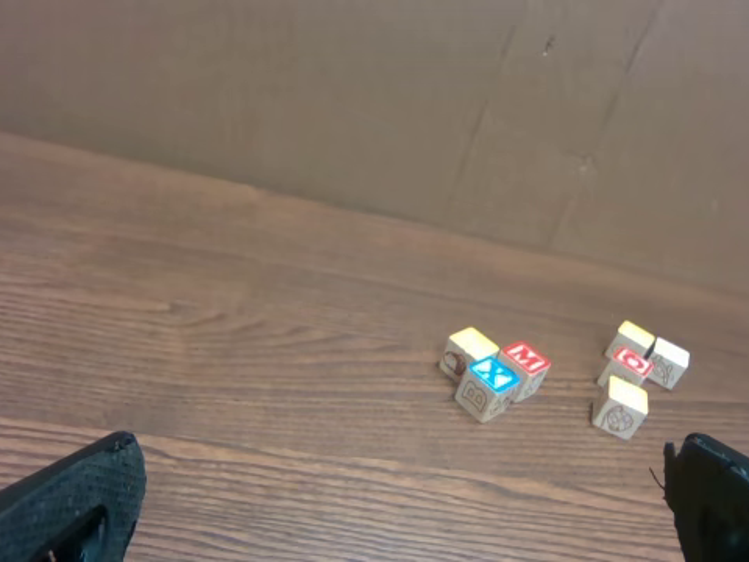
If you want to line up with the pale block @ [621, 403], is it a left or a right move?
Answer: In the photo, the pale block @ [621, 403] is found to the right of the gripper.
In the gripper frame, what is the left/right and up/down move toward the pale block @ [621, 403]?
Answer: The alignment correction needed for the pale block @ [621, 403] in the gripper's own frame is 16.4 centimeters right and 17.3 centimeters down.
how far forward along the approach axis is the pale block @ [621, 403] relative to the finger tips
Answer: The remaining forward travel before the fingers are even with the pale block @ [621, 403] is 22.6 centimeters.
